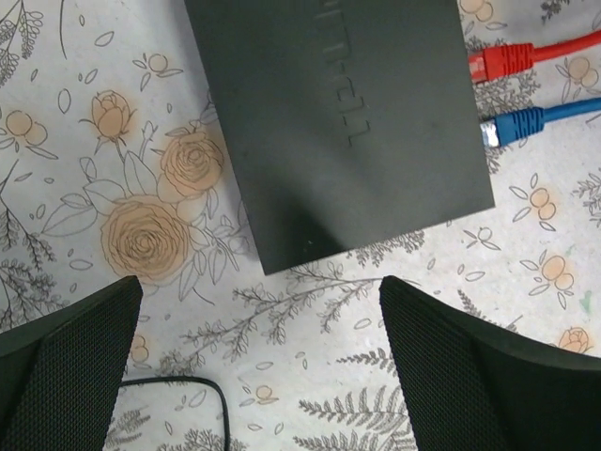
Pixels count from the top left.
How far back from the lens is the spot at pixel <115, 48> (centimeters)?
Answer:
Close to 16.3 centimetres.
Depth of the spot at pixel <302, 252> from the viewer (centimeters)?
Answer:
16.2 centimetres, roughly.
Can you tell how far the spot at pixel <389, 104> is from the camera (centimeters)?
Answer:
About 15.8 centimetres from the camera.
Distance from the spot at pixel <95, 70> to the spot at pixel <43, 218> (centimeters)?
Answer:
That's roughly 6.7 centimetres.
Which has the larger depth value, the spot at pixel <336, 366> or the spot at pixel <43, 218>?
Answer:
the spot at pixel <336, 366>
Estimate how far from the lens the spot at pixel <95, 70> is. Use centimeters.
Answer:
I'd estimate 16.3 centimetres.
If I drew a straight line from the spot at pixel <396, 93> to the spot at pixel <336, 366>, how long would it be (centimeters)?
Answer:
Close to 12.9 centimetres.
how far away is the spot at pixel <396, 93> from the camera in this shot
Use centimeters.
Answer:
Looks like 15.8 centimetres.
